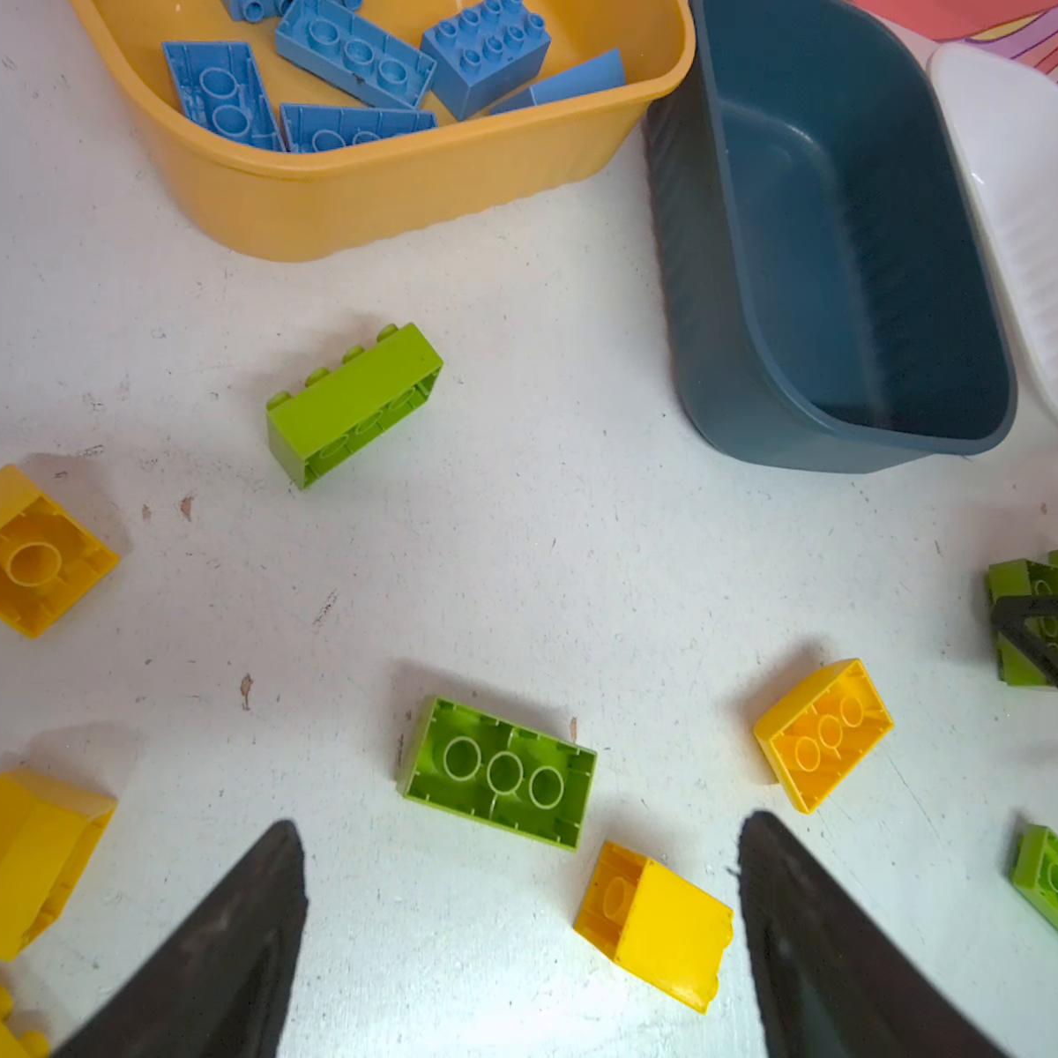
A graduated filter darkens the photo progressively toward its bottom edge. Which of the lime green lego located at x=347, y=406 or the green brick located at x=483, y=769 gets darkened more? Format: JSON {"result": "the green brick"}
Using screen coordinates where y increases downward, is the dy needed to move a cursor from the green brick located at x=483, y=769 to the lime green lego located at x=347, y=406 positive or negative? Format: JSON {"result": "negative"}
